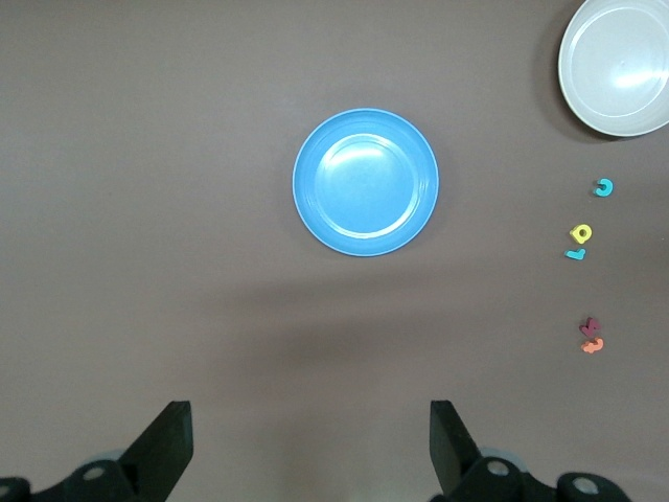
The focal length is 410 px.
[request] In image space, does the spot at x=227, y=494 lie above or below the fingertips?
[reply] below
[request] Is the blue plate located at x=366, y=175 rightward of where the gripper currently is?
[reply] yes
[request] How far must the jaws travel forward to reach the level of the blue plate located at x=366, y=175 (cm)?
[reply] ~41.3cm
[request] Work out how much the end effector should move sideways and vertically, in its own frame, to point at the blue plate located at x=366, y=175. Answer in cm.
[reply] 4.9cm right / 13.8cm up
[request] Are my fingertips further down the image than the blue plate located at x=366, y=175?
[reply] yes
